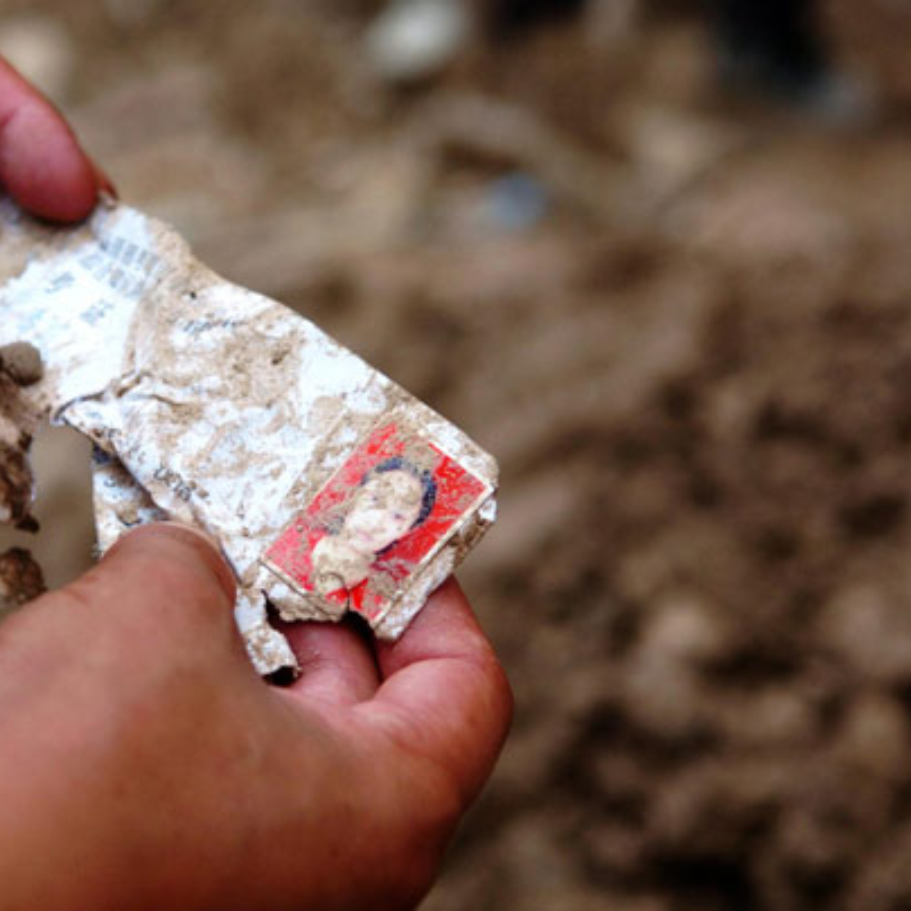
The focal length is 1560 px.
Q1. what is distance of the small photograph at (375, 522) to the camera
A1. 25.8 centimeters

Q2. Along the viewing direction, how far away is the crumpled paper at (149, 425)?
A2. 27.0 centimeters

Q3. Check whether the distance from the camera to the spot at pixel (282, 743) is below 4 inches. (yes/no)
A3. no

